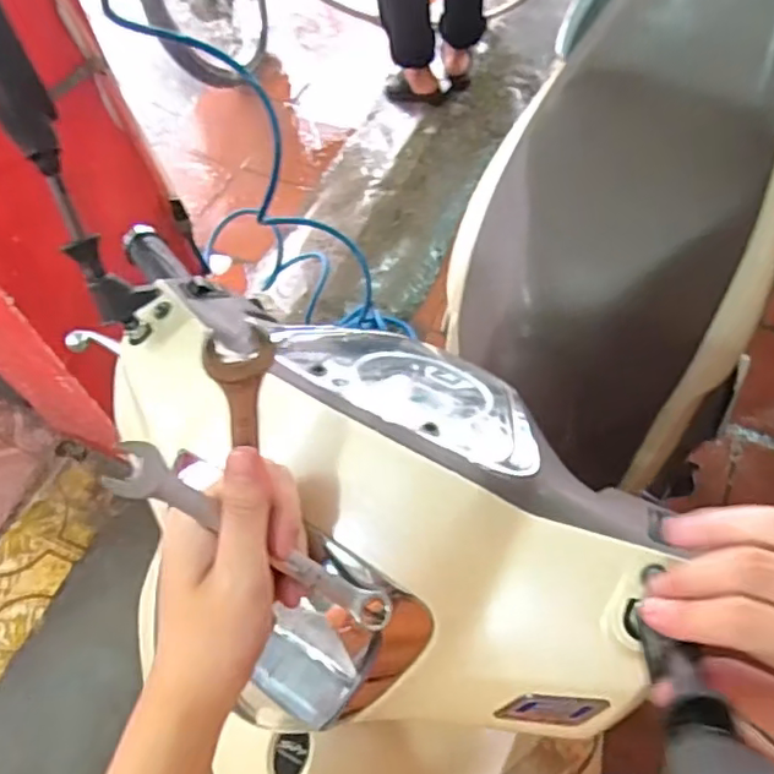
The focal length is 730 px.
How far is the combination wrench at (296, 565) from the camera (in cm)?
33.8
